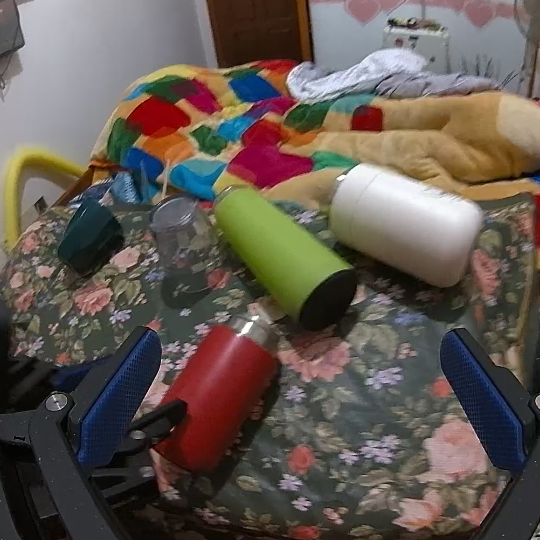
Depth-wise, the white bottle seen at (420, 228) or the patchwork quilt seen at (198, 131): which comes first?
The white bottle.
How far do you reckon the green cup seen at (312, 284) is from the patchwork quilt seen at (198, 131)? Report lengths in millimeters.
685 mm.
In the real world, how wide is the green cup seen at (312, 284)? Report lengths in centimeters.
6.1 cm.
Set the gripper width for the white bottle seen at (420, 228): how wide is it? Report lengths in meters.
0.080 m.
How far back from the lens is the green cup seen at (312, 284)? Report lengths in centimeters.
25.1 cm.
